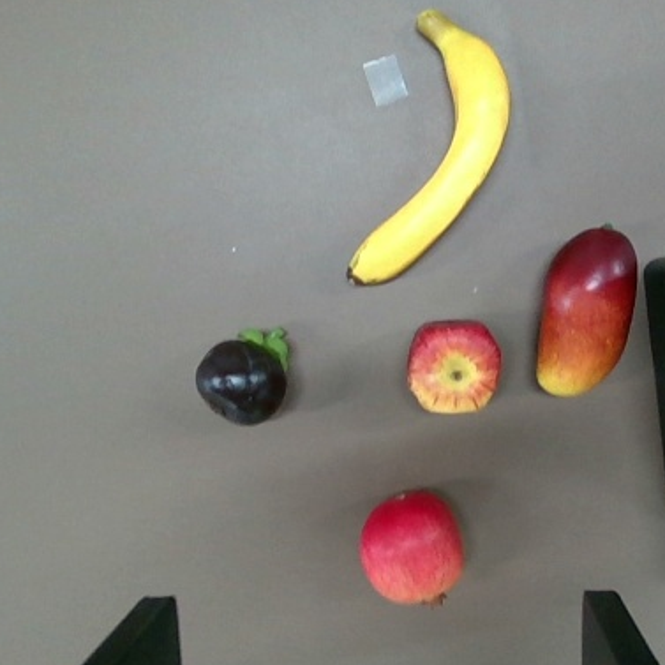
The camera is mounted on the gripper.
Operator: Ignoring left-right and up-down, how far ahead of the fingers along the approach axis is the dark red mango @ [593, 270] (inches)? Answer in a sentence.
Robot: Moving straight along its axis, the tool tip reaches the level of the dark red mango @ [593, 270] after 11.7 in.
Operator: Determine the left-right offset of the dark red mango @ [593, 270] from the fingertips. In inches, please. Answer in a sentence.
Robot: The lateral move that lines the hand up with the dark red mango @ [593, 270] is 4.7 in right.
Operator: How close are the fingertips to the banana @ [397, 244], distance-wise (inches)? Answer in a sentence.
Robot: From the end effector fingertips to the banana @ [397, 244] it is 12.9 in.
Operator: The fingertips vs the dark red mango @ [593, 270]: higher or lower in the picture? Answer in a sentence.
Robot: In the picture, the fingertips appear lower than the dark red mango @ [593, 270].
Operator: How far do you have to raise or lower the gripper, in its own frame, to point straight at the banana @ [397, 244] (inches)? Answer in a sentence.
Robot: The up/down offset of the banana @ [397, 244] from the tool axis, in the gripper's frame, is 4.2 in up.
